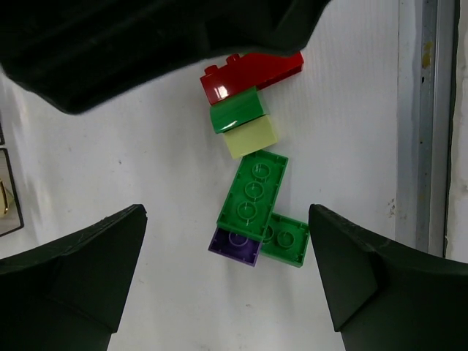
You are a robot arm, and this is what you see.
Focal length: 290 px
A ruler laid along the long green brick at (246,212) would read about 2.4 inches.
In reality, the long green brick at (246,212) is 1.2 inches wide.
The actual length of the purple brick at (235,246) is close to 1.3 inches.
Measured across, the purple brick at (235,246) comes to 0.6 inches.
